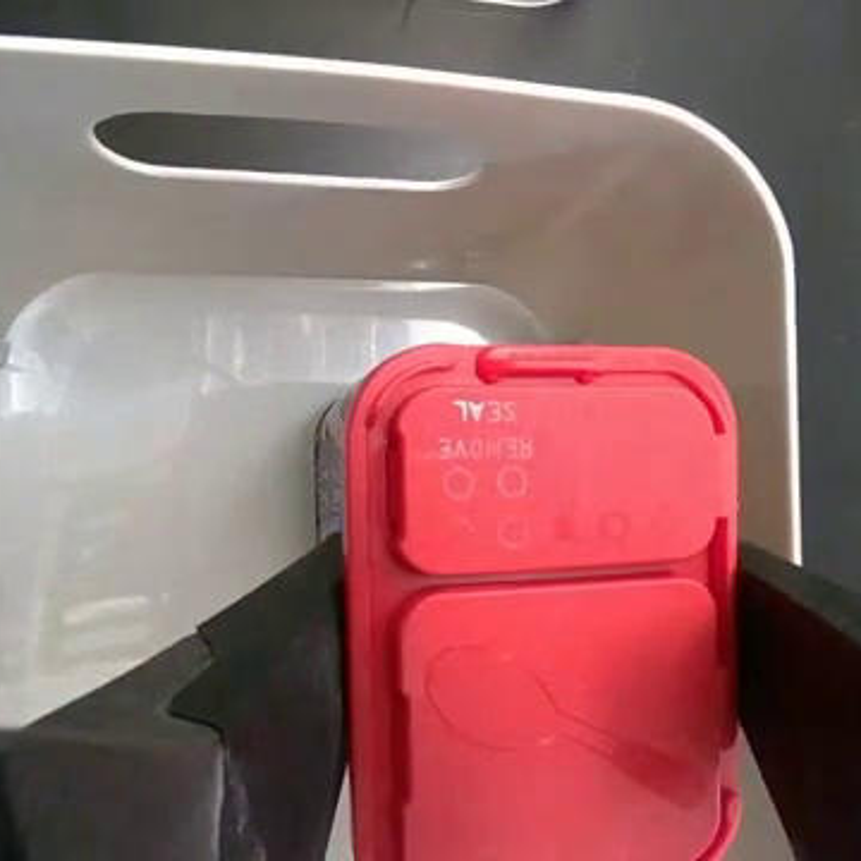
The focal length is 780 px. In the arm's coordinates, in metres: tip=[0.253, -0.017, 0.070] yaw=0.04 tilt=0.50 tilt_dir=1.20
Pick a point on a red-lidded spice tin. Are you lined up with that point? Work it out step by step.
Red-lidded spice tin: pixel (541, 575)
Going straight down, the gripper lands at: (554, 569)
Offset right in the image ≈ -0.010 m
Offset up in the image ≈ 0.001 m
Image right, in the arm's axes = (cos(yaw), sin(yaw)) = (cos(0.04), sin(0.04)) = (0.999, 0.040)
Image up, in the arm's axes = (-sin(yaw), cos(yaw)) = (-0.040, 0.999)
Move = offset right * image right + offset up * image up = -0.010 * (0.999, 0.040) + 0.001 * (-0.040, 0.999) = (-0.010, 0.001) m
Target = tip + move = (0.253, -0.017) + (-0.010, 0.001) = (0.243, -0.016) m
Distance to move = sqrt((-0.010)^2 + 0.001^2) = 0.010 m
Lined up (within 0.02 m)? 0.010 < 0.02, so yes
